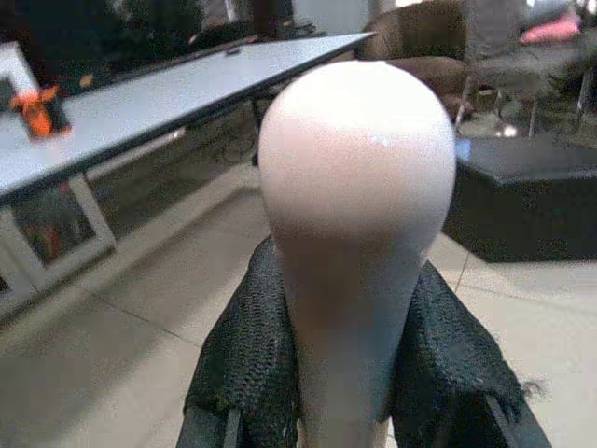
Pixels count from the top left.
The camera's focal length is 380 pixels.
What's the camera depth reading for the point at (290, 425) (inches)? 2.4
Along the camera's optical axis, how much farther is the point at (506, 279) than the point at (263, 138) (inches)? 39.9
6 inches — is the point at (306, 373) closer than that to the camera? yes
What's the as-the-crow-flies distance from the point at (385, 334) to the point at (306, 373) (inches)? 0.7
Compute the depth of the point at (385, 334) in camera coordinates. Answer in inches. 2.3
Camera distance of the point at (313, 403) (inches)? 2.8
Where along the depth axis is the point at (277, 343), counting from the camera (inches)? 2.4
